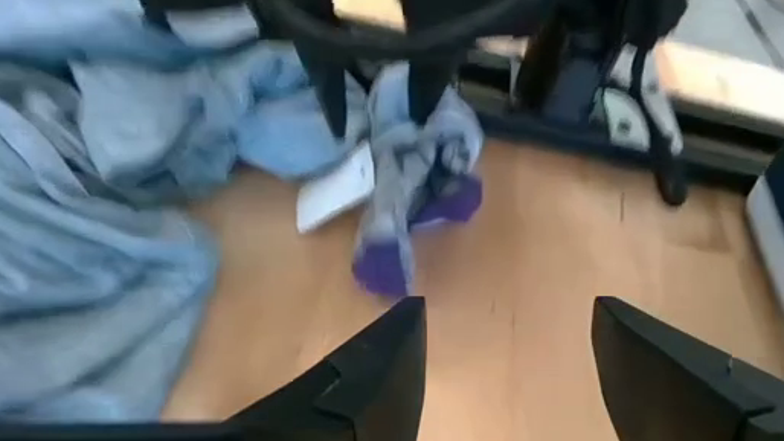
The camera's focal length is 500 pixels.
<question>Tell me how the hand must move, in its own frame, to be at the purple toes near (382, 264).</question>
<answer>Left: 4.8 cm, down: 3.5 cm, forward: 11.6 cm.</answer>
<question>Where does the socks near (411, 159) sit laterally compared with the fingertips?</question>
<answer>Left: 3.7 cm.</answer>
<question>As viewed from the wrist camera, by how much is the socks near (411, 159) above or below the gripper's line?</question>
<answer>Up: 0.7 cm.</answer>
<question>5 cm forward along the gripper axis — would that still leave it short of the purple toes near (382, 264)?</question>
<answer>Yep.</answer>
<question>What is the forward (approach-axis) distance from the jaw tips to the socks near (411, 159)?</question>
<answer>Approximately 15.3 cm.</answer>
